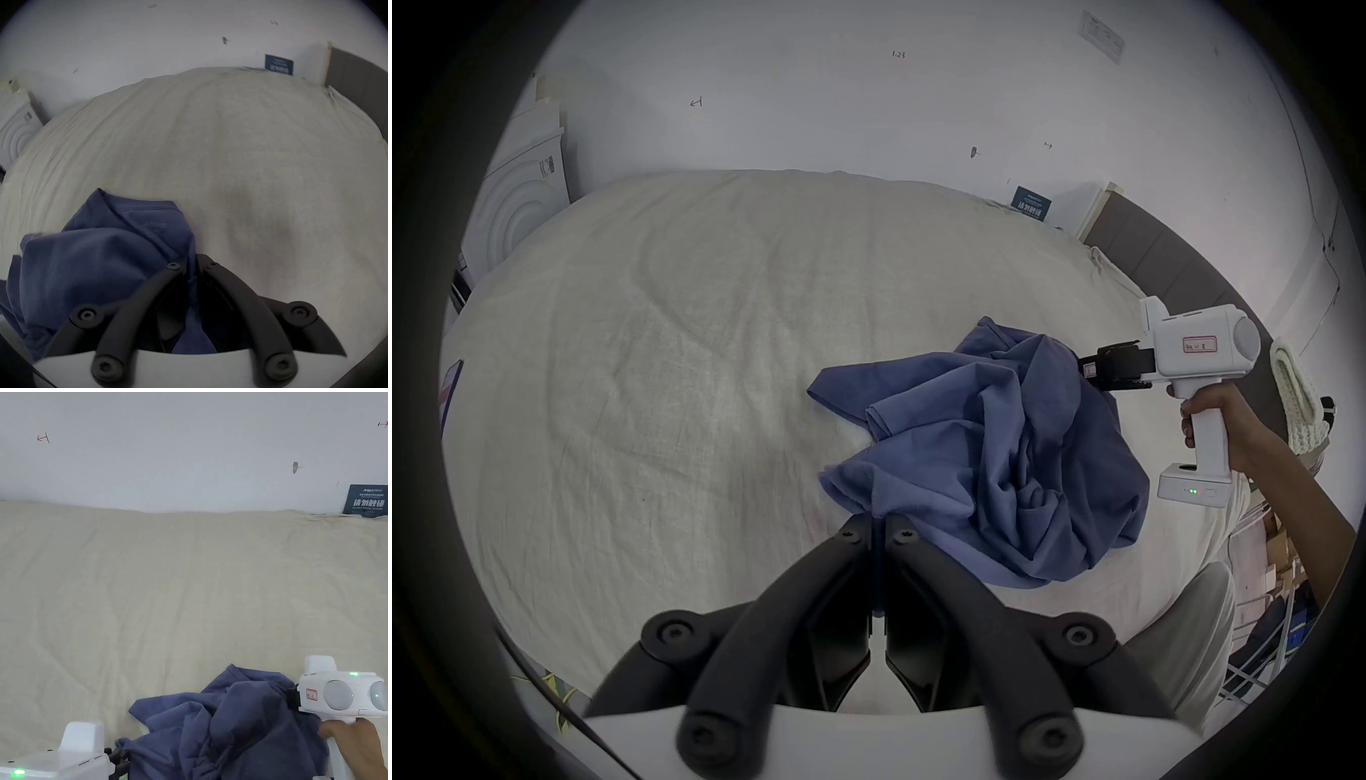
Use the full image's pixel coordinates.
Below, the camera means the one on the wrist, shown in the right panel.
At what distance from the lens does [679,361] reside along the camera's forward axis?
0.225 metres

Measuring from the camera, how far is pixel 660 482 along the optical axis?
6.46 inches

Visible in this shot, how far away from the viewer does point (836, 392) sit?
23.4 cm

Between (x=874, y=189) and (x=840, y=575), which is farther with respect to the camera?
(x=874, y=189)

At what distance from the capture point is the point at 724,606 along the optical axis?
5.16 inches

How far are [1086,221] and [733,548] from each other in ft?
4.855

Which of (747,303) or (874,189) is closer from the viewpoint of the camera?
(747,303)

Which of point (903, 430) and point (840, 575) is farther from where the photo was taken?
point (903, 430)

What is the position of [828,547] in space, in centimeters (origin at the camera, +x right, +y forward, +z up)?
(-1.6, 8.2, -5.0)

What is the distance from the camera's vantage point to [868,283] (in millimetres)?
346

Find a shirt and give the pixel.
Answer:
(998, 464)

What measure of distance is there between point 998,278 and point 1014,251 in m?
0.193

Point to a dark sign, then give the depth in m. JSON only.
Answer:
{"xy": [1031, 204], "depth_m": 0.897}

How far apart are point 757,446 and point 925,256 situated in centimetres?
38.0

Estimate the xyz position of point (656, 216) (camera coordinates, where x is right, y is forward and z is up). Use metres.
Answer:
(-0.442, 0.385, 0.346)

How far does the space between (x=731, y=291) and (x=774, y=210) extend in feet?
0.886

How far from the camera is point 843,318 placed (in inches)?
11.78

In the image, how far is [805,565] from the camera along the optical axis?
7.2cm

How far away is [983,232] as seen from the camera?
0.586m
